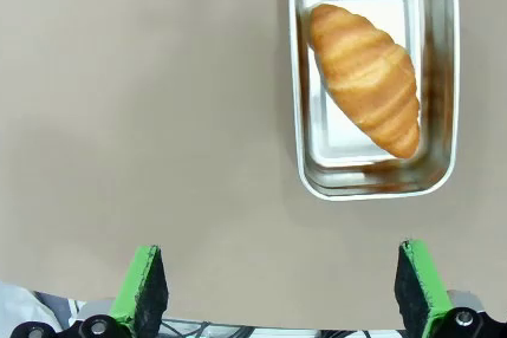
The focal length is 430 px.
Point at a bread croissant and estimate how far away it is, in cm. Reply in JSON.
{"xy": [368, 70], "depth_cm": 31.2}
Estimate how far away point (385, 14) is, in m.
0.34
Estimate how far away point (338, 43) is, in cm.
31.6
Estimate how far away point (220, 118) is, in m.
0.38
